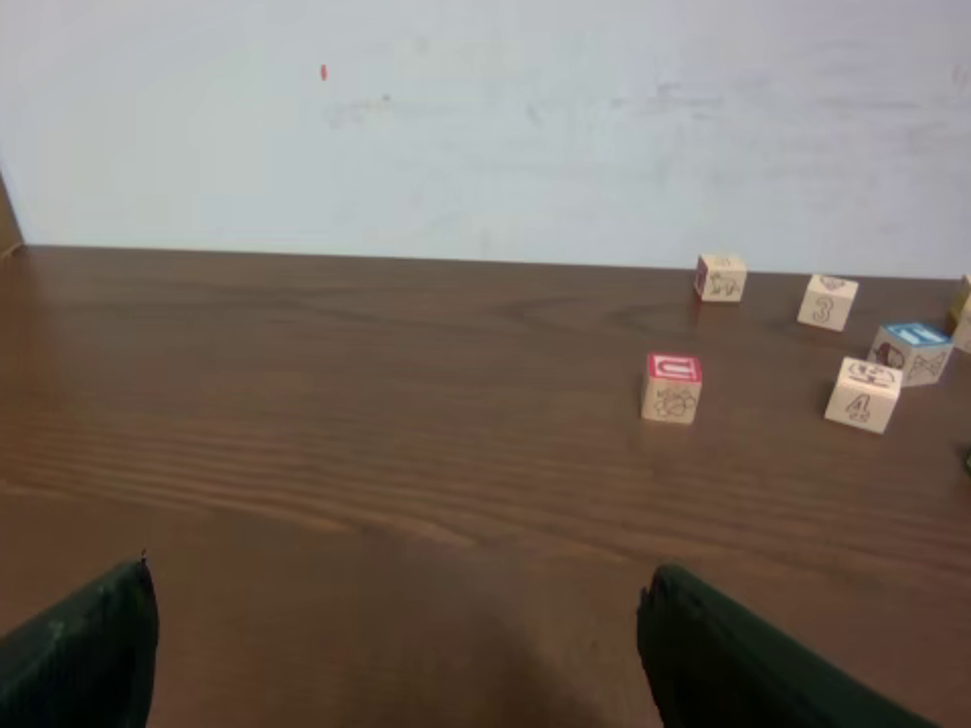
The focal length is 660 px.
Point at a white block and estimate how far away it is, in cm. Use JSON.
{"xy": [832, 292], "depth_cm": 47.1}
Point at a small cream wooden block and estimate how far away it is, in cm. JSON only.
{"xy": [868, 383], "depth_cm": 37.1}
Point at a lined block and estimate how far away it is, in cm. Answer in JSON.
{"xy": [913, 346], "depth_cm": 40.1}
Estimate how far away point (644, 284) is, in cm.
55.7
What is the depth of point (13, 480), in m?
0.37
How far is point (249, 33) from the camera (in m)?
0.54
